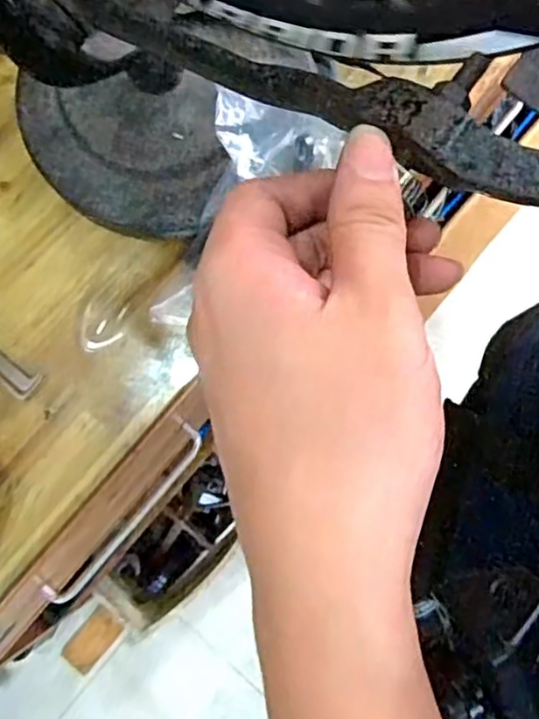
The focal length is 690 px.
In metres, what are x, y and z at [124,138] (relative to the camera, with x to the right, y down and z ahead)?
(-0.114, -0.176, 0.538)

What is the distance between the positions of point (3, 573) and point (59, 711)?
952mm

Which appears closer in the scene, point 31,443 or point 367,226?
point 367,226

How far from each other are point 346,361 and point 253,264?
37 millimetres

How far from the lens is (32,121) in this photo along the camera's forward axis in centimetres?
57.4

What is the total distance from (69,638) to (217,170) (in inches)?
44.12

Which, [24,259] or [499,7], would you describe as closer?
[499,7]

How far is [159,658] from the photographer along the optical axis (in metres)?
1.394

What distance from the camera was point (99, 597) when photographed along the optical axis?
1.145 m

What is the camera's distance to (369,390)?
16.5cm

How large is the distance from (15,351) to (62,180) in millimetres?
146

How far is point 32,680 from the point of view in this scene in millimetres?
1376

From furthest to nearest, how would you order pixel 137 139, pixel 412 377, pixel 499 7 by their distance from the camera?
pixel 137 139
pixel 499 7
pixel 412 377

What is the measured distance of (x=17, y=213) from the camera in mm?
598

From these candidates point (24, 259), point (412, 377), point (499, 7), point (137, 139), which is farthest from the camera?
point (24, 259)

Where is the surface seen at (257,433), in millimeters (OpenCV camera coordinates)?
(-3, 18, 172)

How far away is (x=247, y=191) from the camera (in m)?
0.214

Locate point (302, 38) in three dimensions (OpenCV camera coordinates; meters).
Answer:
(0.014, -0.141, 0.292)

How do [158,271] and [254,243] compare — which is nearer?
[254,243]

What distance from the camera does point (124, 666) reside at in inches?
54.68

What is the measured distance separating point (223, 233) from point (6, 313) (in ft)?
1.461

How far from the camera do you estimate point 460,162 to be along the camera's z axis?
20.7 cm
